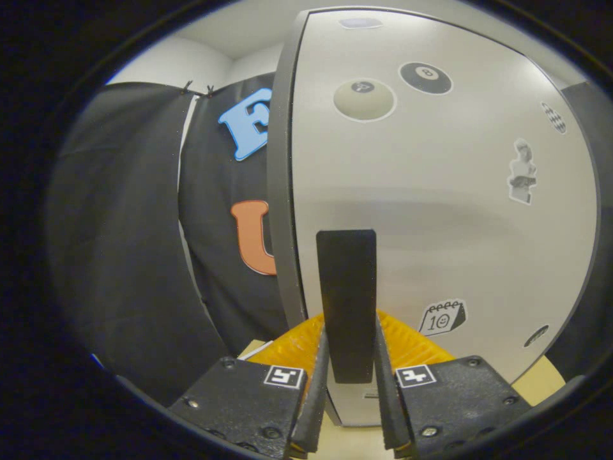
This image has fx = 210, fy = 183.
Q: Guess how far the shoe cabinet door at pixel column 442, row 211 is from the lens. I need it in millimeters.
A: approximately 118mm
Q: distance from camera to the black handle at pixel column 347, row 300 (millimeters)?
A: approximately 112mm
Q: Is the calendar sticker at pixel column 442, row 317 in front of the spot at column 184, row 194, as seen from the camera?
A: yes
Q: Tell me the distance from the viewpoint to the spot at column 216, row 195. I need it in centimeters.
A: approximately 79.4cm
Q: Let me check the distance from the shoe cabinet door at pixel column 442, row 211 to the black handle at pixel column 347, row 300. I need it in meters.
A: approximately 0.091m
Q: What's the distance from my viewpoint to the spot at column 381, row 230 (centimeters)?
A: approximately 13.0cm
